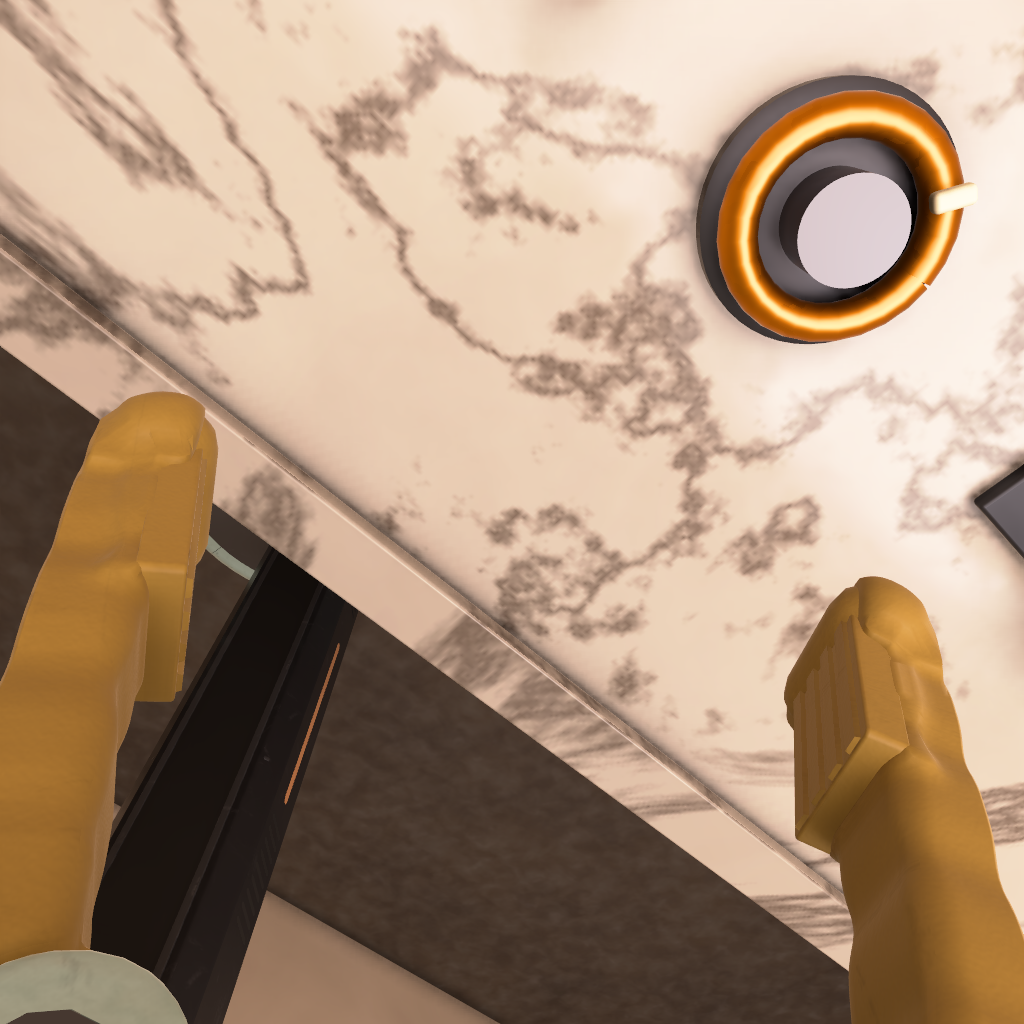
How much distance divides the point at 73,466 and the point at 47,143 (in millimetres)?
1074

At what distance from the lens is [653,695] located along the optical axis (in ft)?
1.315

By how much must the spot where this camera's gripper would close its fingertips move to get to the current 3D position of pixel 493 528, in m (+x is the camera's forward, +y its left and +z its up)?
(0.222, 0.010, 0.001)

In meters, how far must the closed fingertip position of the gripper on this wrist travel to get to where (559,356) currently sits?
0.197

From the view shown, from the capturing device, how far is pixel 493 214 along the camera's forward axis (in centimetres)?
29.5

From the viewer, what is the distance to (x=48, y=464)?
123.2cm

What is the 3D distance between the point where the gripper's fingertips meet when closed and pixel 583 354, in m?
0.198

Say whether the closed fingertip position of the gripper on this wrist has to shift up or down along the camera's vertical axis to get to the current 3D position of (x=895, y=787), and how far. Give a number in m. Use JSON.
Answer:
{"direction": "down", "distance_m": 0.026}

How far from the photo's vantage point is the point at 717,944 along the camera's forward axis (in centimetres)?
174.7

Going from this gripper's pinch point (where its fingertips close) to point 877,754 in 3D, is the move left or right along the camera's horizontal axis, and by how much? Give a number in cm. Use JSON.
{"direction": "right", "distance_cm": 4.5}

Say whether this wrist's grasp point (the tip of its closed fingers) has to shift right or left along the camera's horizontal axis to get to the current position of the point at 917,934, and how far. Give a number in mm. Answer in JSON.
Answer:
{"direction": "right", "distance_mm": 39}

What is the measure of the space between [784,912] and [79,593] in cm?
47.5

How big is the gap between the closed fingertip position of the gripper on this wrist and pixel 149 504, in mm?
59

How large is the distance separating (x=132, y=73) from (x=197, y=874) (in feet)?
1.630

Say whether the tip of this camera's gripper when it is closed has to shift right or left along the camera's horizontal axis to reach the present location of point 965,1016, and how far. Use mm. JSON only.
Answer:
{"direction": "right", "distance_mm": 39}

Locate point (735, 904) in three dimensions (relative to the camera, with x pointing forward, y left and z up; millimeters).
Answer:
(1682, -467, -819)

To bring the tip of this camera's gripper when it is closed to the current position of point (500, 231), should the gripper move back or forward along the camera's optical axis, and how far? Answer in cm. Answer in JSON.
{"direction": "forward", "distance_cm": 16.2}

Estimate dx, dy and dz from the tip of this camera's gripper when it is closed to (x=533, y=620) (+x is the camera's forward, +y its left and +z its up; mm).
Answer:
(245, -8, -43)

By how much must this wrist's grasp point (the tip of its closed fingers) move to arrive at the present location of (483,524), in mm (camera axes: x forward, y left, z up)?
(221, 15, 2)

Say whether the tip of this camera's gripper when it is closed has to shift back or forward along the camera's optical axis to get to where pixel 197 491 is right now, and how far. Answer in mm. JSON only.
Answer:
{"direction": "back", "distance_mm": 28}
